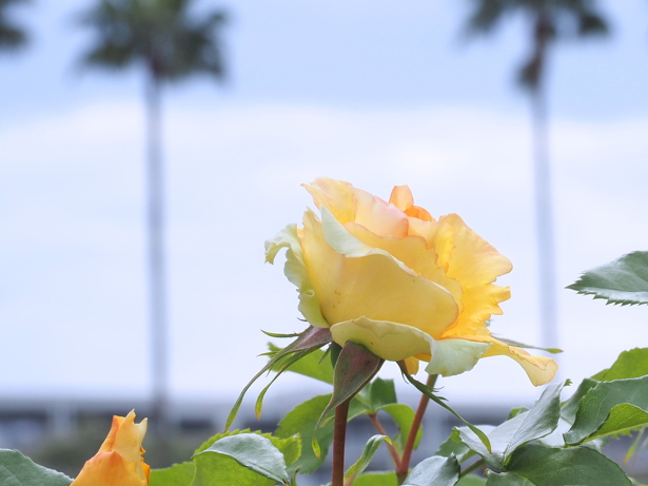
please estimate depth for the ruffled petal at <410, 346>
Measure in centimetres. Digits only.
46.2
